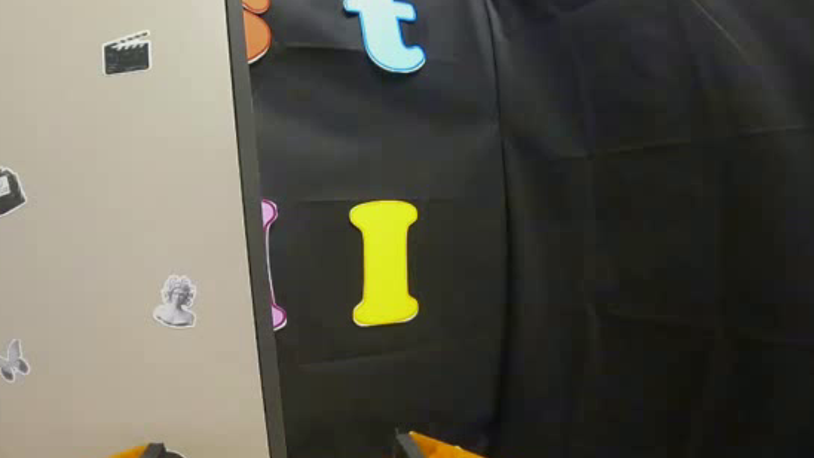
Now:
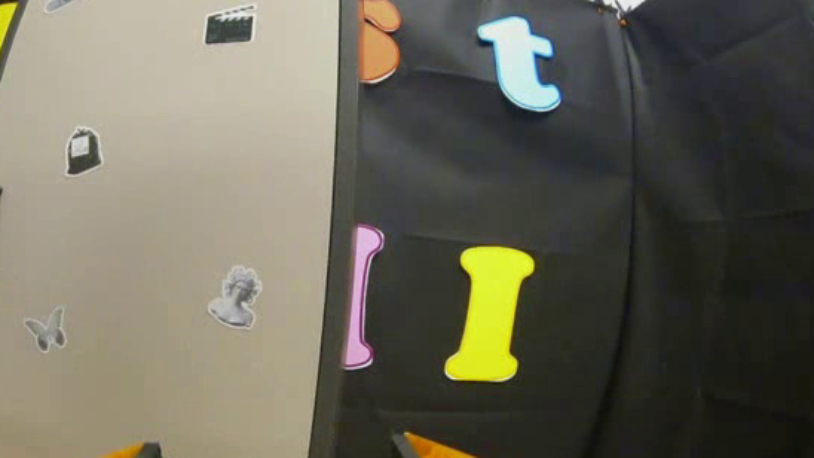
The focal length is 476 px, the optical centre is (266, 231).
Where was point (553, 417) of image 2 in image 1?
[461, 347]
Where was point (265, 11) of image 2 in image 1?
[158, 36]
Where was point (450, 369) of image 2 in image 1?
[358, 317]
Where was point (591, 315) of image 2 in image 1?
[479, 253]
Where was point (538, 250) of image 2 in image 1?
[419, 199]
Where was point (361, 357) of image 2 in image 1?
[277, 319]
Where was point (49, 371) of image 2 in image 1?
[23, 396]
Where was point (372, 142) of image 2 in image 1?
[249, 120]
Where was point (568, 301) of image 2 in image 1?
[454, 241]
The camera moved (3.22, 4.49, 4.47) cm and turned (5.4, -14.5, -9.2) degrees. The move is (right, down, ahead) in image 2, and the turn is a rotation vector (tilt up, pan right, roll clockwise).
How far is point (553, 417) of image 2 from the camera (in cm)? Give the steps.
Same point in image 1: (461, 347)
Lens distortion: too large to triangulate
Estimated depth ~ 78.1 cm
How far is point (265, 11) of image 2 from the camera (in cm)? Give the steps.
Same point in image 1: (158, 36)
Lens distortion: too large to triangulate
Estimated depth ~ 35.6 cm
